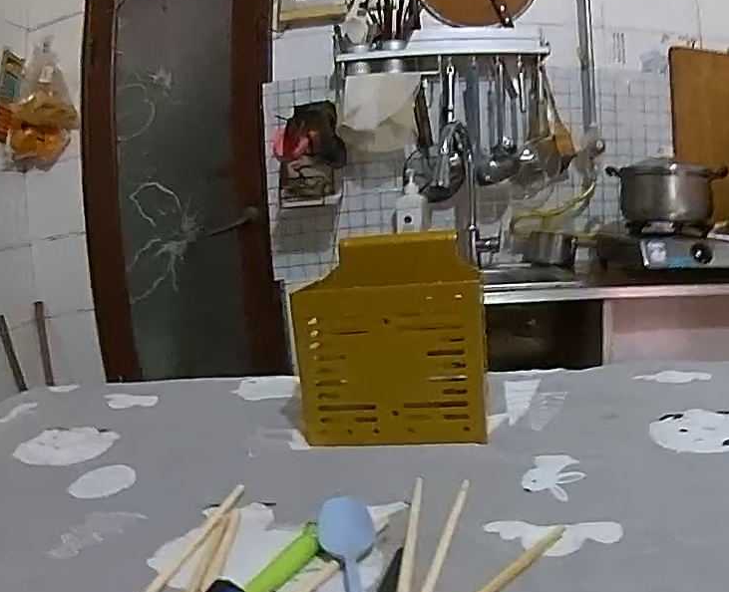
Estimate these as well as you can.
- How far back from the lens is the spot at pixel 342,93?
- 1.63 m.
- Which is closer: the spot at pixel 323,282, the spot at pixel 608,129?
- The spot at pixel 323,282.
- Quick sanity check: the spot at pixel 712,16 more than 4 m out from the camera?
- No.
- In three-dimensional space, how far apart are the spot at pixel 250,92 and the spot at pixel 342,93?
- 0.33 m.
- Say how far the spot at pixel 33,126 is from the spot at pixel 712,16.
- 2.17 m.
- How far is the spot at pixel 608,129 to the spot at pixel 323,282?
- 1.44 m.
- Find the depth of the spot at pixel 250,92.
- 1.78 m.
